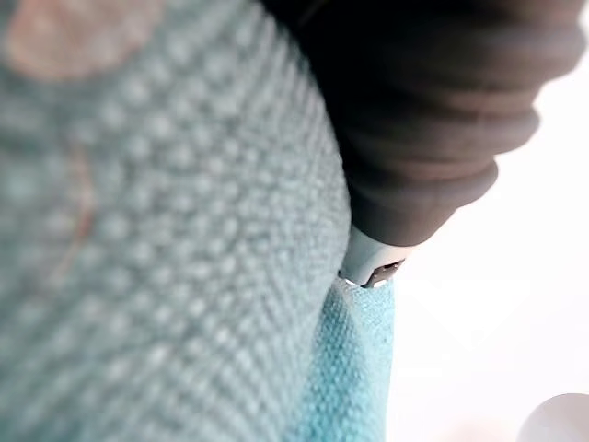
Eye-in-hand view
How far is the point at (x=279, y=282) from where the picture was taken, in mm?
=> The point at (x=279, y=282) sits about 53 mm away.
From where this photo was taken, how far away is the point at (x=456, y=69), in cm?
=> The point at (x=456, y=69) sits about 4.4 cm away.
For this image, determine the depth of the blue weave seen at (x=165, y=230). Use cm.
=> The blue weave seen at (x=165, y=230) sits about 3.8 cm away.
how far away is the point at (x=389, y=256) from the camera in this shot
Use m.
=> Looks like 0.081 m.
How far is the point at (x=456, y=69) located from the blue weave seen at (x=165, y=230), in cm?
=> Straight line: 4.9 cm.
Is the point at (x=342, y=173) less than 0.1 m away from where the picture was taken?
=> Yes
